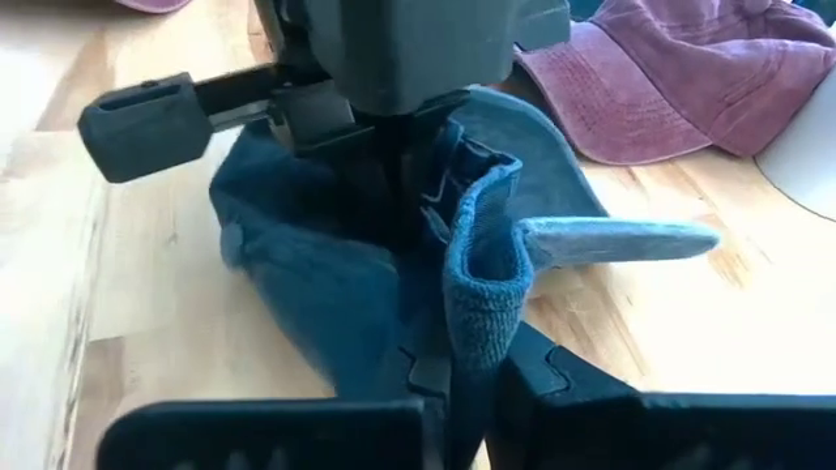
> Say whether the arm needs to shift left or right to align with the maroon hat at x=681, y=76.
right
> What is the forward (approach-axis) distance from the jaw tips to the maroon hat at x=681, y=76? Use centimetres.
20.7
